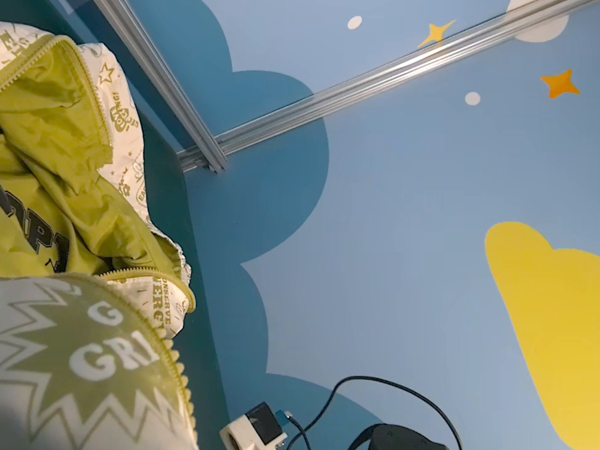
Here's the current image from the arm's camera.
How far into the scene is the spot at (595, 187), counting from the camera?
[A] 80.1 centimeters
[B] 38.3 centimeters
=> [A] 80.1 centimeters
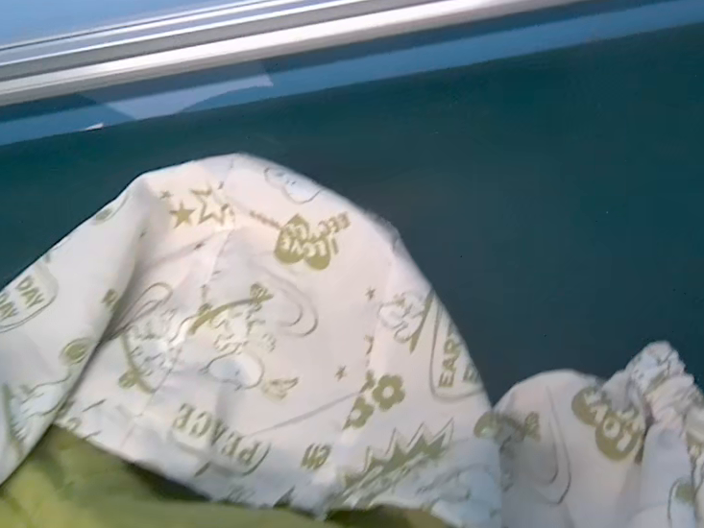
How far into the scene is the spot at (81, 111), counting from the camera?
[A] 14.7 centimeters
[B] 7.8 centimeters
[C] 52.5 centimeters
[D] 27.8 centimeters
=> [C] 52.5 centimeters
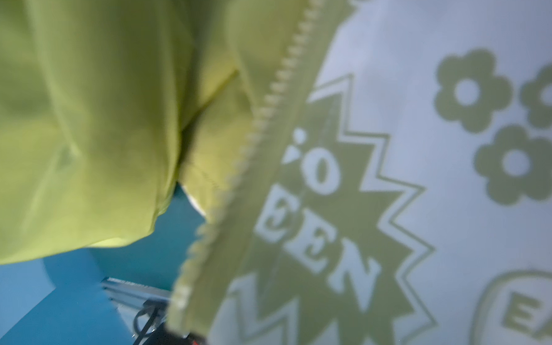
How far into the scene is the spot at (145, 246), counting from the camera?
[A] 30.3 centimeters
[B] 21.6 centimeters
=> [A] 30.3 centimeters
